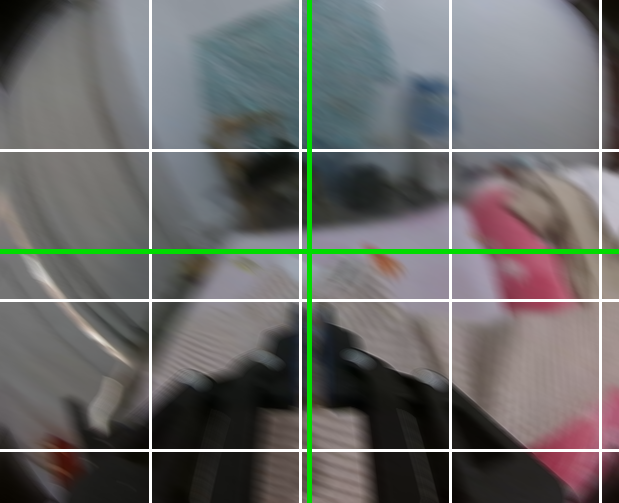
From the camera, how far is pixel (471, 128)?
110.5 centimetres

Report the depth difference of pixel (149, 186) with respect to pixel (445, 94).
23.2 centimetres

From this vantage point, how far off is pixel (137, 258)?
108.0 centimetres

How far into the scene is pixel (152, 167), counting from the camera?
113.8 centimetres

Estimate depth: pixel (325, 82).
121.4 centimetres

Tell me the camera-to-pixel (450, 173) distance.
126.4 centimetres

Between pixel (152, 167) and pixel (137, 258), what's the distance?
55.8 centimetres

